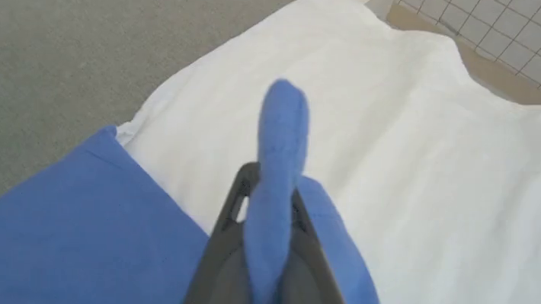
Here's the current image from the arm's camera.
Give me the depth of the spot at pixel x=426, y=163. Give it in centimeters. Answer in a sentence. The camera is separated from the spot at pixel x=426, y=163 by 28.2 cm.
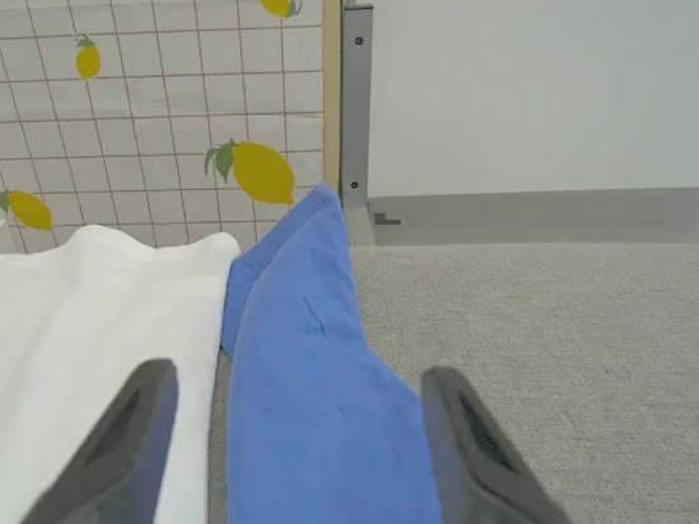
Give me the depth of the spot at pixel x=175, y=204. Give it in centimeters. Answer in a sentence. The camera is separated from the spot at pixel x=175, y=204 by 87.5 cm.
